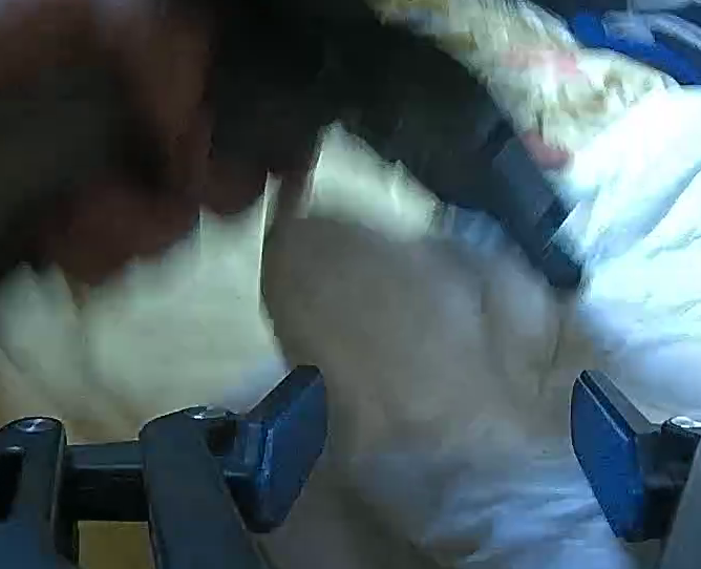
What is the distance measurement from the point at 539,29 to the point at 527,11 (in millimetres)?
96

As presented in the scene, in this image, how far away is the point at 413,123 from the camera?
19.8 centimetres

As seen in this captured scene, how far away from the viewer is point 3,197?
15.9 centimetres

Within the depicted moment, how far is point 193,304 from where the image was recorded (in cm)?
30.9

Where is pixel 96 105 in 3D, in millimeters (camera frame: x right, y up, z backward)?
(-56, 37, -160)

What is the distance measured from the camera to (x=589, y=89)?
711mm

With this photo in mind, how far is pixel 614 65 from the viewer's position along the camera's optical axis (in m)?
0.770

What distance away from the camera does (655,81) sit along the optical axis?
30.98 inches

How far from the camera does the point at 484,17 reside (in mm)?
848

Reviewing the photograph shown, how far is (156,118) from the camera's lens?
0.166 meters

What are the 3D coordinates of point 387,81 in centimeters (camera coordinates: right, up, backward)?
(0.9, 5.1, -19.4)

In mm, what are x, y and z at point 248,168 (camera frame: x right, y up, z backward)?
(-26, 29, -198)

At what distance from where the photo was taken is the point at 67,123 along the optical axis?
15.9 centimetres
